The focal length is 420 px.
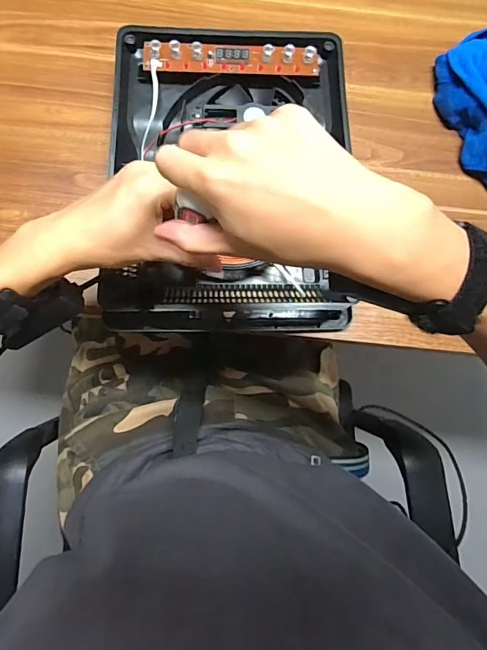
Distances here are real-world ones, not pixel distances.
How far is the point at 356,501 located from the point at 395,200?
1.075 ft

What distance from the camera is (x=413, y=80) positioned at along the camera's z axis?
539mm

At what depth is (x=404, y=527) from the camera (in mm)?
399

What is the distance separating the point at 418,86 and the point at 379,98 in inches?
2.39

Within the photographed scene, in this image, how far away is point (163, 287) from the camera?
17.57 inches

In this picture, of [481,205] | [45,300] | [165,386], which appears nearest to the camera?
[45,300]

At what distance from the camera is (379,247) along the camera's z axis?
210mm

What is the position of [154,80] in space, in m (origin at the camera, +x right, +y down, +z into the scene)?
(-0.103, -0.284, 0.434)

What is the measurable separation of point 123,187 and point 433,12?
0.584 meters

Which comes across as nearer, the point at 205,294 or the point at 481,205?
the point at 205,294

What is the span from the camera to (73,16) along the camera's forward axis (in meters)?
0.500

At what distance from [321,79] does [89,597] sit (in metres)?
0.554

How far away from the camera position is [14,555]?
51.5 centimetres

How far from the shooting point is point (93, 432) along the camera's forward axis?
0.585 meters

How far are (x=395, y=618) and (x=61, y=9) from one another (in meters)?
0.728

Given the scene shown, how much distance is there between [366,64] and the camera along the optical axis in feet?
1.744

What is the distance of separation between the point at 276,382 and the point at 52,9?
62.3cm

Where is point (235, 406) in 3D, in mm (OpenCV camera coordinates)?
(-14, 109, 624)

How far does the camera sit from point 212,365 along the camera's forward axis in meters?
0.677

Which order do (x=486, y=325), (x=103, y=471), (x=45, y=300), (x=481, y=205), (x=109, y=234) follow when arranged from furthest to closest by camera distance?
(x=103, y=471), (x=481, y=205), (x=45, y=300), (x=109, y=234), (x=486, y=325)

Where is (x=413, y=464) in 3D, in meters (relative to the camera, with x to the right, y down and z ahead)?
(0.209, 0.165, 0.567)

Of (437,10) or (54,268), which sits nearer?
(54,268)

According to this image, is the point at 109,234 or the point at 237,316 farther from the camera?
the point at 237,316
